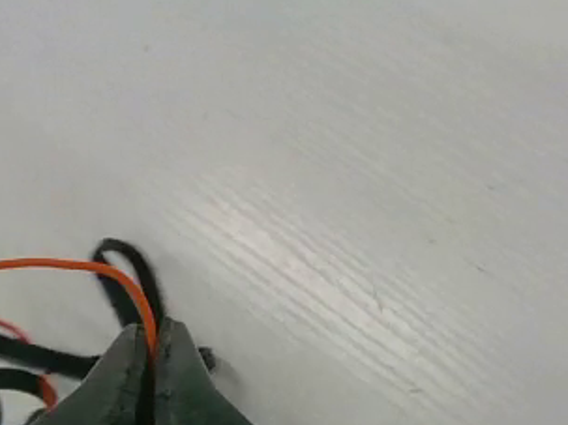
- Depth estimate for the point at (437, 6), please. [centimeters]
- 27.9 cm
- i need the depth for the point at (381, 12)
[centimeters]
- 28.4 cm
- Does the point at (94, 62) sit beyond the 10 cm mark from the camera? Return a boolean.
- true
